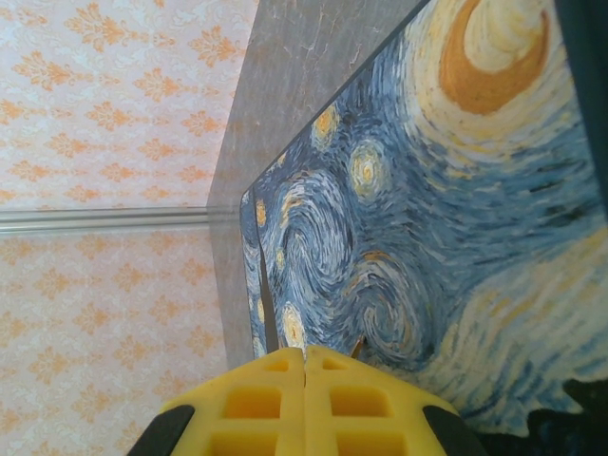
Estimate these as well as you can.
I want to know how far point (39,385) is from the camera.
601 millimeters

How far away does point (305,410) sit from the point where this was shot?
63 millimeters

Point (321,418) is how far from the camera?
61 millimeters

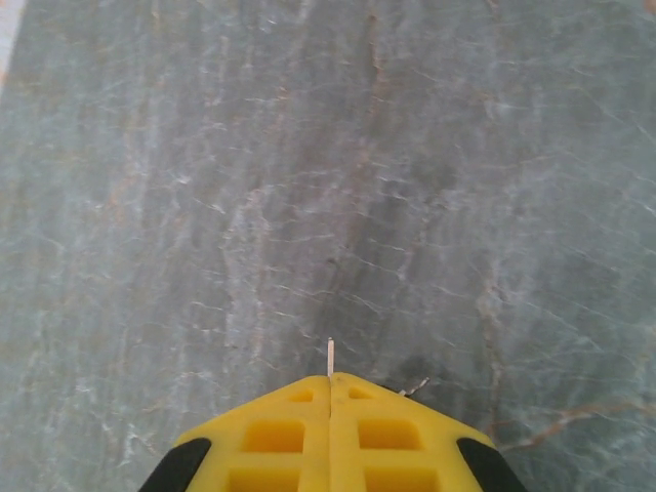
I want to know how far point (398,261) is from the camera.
194 millimeters

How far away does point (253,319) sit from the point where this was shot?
235 millimeters

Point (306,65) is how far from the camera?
232 millimeters

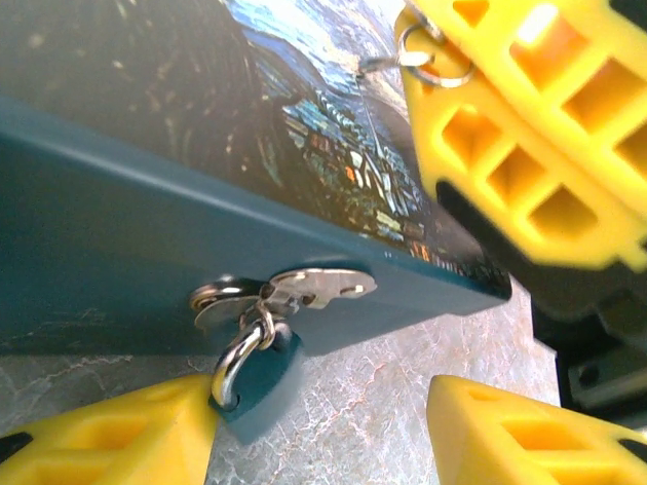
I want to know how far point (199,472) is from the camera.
84 millimeters

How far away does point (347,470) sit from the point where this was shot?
145 millimeters

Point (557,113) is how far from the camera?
67 millimeters

